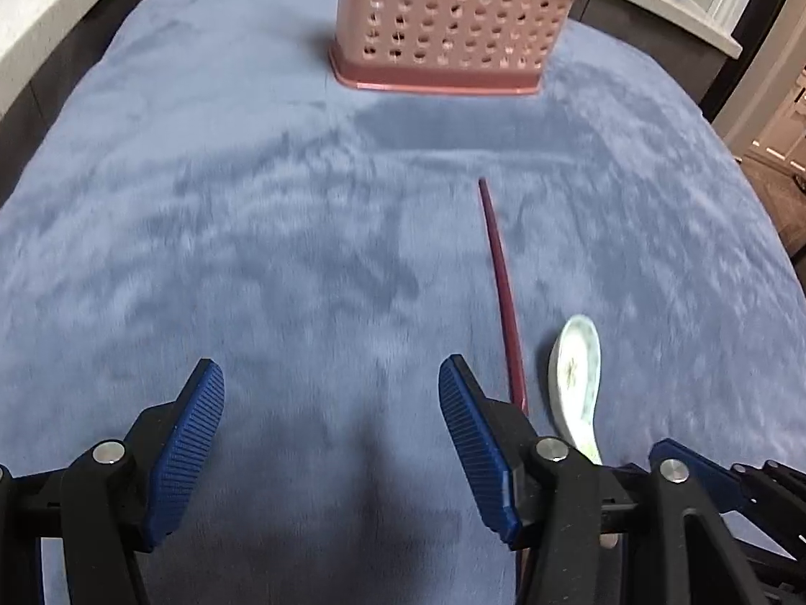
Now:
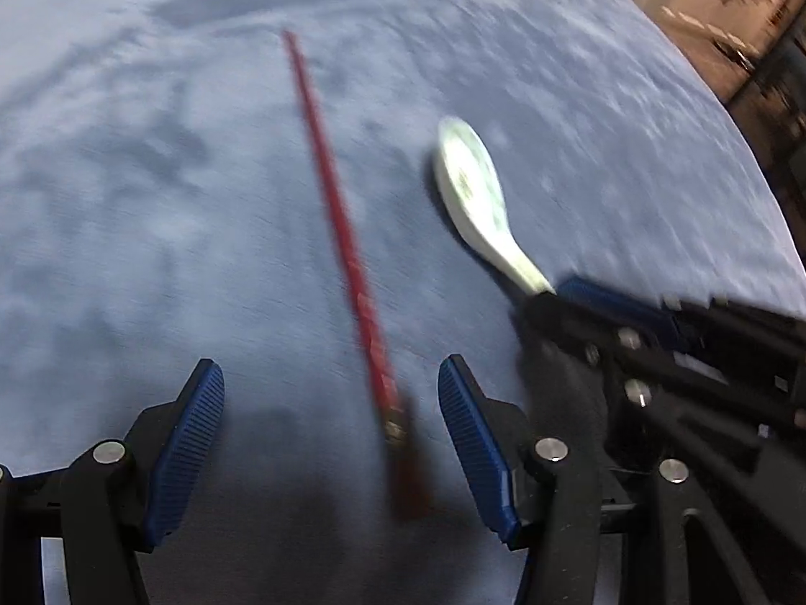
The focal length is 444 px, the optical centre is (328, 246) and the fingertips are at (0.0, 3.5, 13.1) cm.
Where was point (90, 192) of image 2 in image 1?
[308, 298]
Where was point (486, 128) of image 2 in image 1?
[622, 299]
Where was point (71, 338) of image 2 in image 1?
[283, 430]
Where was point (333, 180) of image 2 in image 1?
[513, 332]
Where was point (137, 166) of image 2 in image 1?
[353, 283]
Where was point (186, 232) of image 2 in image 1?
[396, 357]
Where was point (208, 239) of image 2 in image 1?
[413, 366]
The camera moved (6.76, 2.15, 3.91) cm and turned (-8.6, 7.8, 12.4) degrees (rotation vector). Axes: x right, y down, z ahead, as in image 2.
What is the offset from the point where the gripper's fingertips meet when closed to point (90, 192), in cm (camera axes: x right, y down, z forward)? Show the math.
Match in image 1: (308, 298)
Lens distortion: too large to triangulate
Depth by eye ≈ 17.2 cm
Right of the camera ≈ -10.3 cm
Down from the camera ≈ -2.3 cm
From the fingertips = (right, down, depth) - fingertips = (-10.3, -2.3, 17.2) - (0.0, 3.5, 13.1) = (-10.3, -5.8, 4.1) cm
Would the fingertips close on that exact spot? no
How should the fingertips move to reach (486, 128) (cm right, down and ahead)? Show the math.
Match in image 1: (622, 299)
Lens distortion: too large to triangulate
Depth by eye ≈ 21.4 cm
Right of the camera ≈ 8.2 cm
Down from the camera ≈ -6.1 cm
From the fingertips = (right, down, depth) - fingertips = (8.2, -6.1, 21.4) - (0.0, 3.5, 13.1) = (8.2, -9.6, 8.3) cm
Would the fingertips close on that exact spot? no
